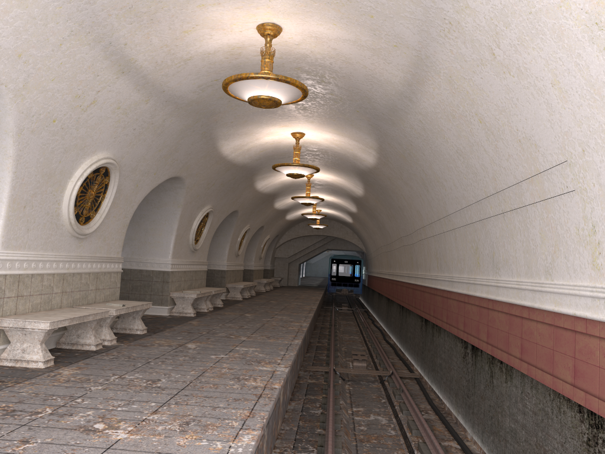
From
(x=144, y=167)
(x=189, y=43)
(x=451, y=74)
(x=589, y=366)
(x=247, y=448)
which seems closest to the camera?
(x=247, y=448)

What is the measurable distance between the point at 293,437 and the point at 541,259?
3.99 meters

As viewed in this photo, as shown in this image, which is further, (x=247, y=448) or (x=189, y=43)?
(x=189, y=43)

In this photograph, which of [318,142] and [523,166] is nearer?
[523,166]

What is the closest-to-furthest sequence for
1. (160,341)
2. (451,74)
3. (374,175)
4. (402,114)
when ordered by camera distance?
(451,74), (402,114), (160,341), (374,175)

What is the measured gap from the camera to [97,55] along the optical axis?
5.57m

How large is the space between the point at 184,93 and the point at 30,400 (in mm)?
4622

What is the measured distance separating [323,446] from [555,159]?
429 cm

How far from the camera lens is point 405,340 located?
14515 mm

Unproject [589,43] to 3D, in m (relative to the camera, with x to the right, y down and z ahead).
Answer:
(1.79, -1.14, 3.26)

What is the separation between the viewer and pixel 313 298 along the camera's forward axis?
68.6 feet

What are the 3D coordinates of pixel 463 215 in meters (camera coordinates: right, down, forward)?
(2.31, -0.17, 7.51)

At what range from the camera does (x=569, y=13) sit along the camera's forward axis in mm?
3270

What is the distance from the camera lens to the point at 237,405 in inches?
181

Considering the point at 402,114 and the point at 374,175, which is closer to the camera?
the point at 402,114

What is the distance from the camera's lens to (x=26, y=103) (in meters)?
5.28

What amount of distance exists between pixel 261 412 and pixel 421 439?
12.0 ft

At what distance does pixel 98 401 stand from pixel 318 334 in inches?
533

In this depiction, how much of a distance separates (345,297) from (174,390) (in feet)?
128

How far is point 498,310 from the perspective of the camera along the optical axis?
622cm

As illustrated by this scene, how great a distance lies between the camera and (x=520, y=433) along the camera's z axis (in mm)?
5587

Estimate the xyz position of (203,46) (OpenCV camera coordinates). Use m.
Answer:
(-1.22, -2.21, 6.44)

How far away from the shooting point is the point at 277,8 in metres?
5.68
